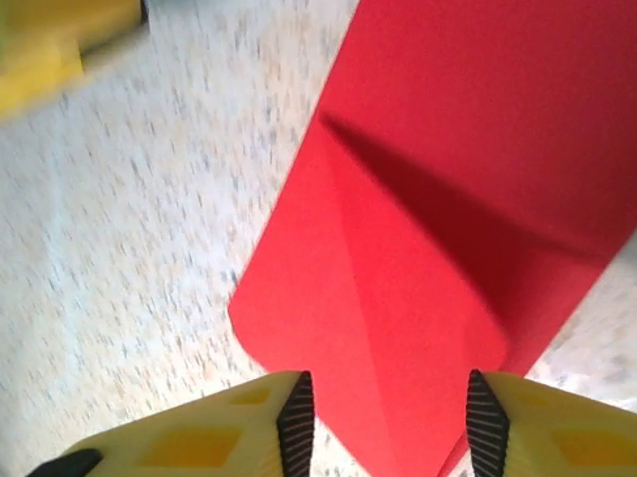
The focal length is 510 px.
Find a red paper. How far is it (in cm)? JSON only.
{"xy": [548, 43], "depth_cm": 11.9}
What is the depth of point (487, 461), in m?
0.08
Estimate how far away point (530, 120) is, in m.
0.12
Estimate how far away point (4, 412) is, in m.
0.35
